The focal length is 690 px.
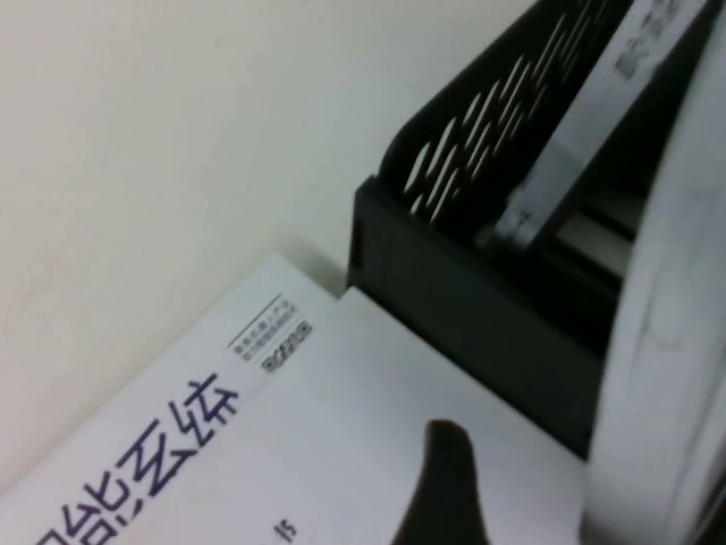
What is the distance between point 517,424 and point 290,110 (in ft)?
0.573

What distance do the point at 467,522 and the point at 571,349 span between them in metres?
0.084

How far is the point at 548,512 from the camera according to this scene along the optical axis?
0.188m

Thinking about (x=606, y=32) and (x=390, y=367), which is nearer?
(x=390, y=367)

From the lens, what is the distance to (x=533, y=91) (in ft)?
0.789

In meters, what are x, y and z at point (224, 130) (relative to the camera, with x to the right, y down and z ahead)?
(-0.059, -0.067, 0.295)

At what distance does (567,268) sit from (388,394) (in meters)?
0.103

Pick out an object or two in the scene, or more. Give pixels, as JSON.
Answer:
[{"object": "page block", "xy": [664, 342]}]

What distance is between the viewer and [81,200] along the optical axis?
0.893 ft

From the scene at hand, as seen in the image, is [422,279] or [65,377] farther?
[65,377]

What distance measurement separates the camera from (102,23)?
32.0 cm

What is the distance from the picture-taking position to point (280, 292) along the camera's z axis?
0.230 m

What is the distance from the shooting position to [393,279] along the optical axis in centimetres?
19.5

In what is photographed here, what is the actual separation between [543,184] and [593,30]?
0.088 m

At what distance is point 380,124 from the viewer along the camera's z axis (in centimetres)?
30.5

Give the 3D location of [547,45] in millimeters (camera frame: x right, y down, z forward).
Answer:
(59, -76, 219)

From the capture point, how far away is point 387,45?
329 millimetres
